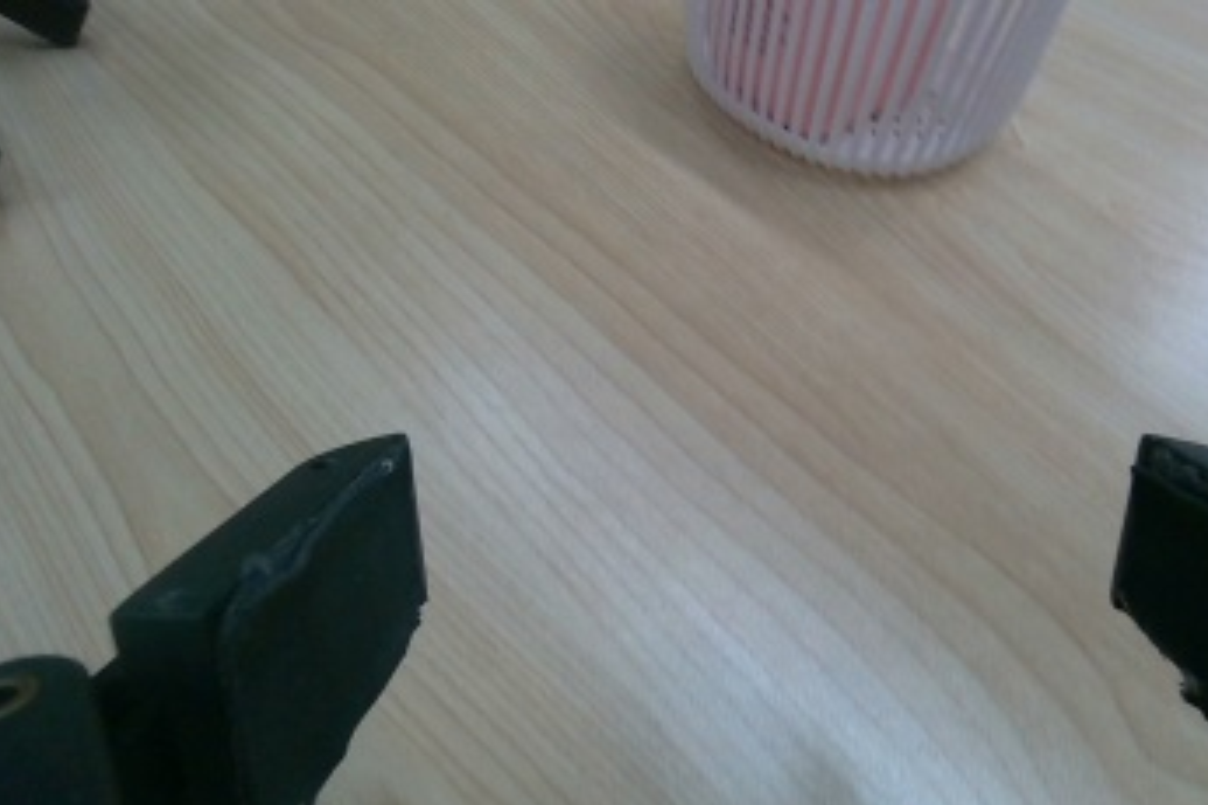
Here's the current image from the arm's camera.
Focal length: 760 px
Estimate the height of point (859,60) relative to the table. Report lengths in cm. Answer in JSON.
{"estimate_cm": 4.6}

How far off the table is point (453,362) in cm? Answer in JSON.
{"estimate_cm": 0.0}

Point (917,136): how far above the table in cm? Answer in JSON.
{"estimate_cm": 2.2}

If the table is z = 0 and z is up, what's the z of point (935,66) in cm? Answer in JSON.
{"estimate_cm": 4.7}

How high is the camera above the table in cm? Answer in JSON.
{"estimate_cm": 17.0}

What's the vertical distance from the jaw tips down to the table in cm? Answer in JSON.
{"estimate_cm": 7.3}

